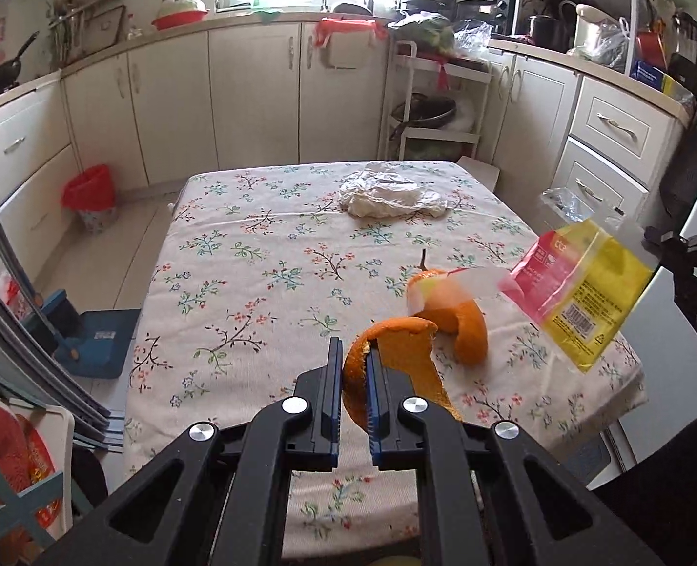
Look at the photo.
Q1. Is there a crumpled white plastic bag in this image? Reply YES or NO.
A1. YES.

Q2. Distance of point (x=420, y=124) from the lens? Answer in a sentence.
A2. Point (x=420, y=124) appears at a camera distance of 100.4 cm.

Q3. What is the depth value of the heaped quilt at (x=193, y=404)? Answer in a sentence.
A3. I can't find the heaped quilt in this picture.

